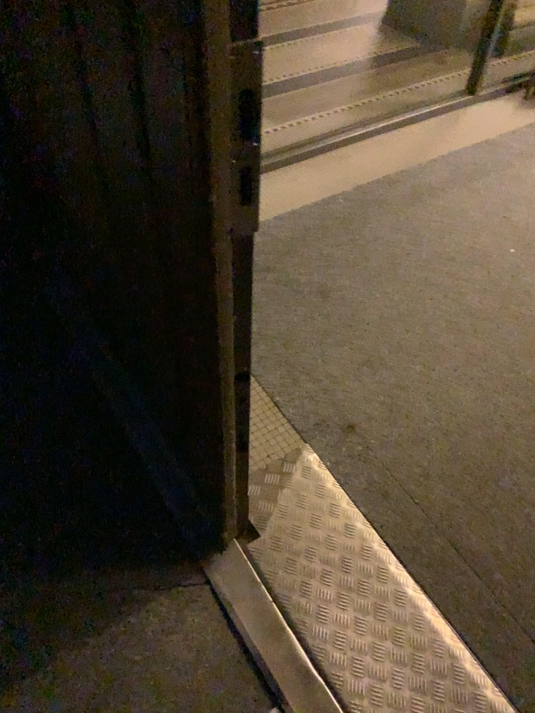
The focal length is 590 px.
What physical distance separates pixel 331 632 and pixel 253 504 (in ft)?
1.13

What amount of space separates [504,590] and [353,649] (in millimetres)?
398

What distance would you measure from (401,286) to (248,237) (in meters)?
1.39

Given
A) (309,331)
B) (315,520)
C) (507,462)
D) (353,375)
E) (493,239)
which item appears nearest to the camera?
(315,520)

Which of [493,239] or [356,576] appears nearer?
[356,576]

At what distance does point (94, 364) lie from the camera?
1.70 meters

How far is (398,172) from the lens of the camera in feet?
8.27

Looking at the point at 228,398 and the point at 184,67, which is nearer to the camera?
the point at 184,67

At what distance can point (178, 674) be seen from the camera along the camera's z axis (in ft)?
3.90

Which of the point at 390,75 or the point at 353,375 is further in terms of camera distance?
the point at 390,75

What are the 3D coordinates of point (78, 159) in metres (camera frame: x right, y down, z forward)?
(-0.34, -0.35, 1.08)

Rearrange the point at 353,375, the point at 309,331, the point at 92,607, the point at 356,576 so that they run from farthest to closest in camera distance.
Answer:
the point at 309,331
the point at 353,375
the point at 356,576
the point at 92,607

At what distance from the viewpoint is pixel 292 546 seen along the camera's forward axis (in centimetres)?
139

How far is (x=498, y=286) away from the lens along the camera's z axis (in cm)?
206

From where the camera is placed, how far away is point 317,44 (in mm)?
3324

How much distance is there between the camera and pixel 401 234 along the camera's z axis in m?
2.24

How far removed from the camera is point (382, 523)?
1.46 m

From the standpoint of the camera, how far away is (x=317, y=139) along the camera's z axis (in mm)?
2697

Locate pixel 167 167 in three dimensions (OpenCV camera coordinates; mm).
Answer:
(-121, -222, 718)

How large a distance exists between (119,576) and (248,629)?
1.01 feet

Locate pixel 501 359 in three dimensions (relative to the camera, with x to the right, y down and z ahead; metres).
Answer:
(0.73, 0.03, 1.84)

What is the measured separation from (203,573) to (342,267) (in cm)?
119

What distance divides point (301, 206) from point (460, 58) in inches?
69.2
